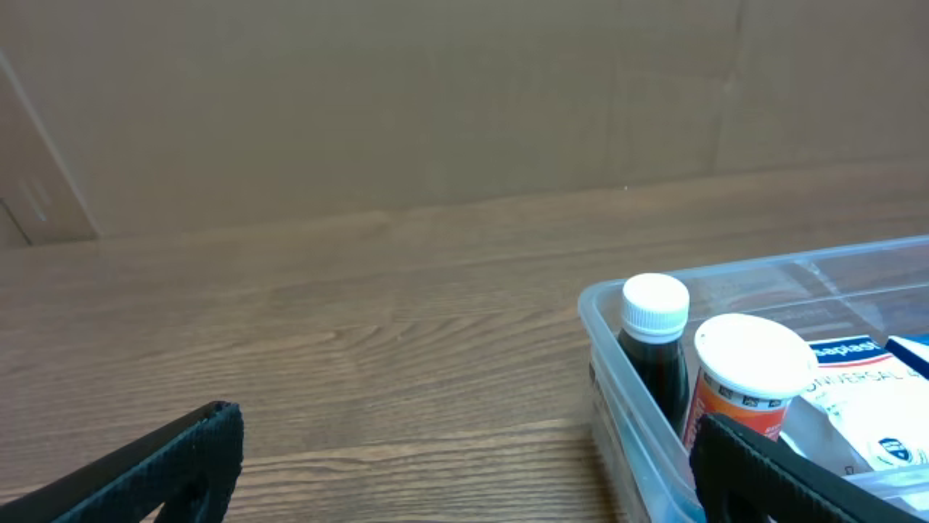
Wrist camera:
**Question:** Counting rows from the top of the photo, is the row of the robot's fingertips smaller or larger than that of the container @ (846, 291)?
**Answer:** larger

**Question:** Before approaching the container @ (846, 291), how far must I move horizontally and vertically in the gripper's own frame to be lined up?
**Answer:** 0.223 metres right and 0.063 metres down

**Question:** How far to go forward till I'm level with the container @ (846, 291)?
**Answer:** ~0.167 metres

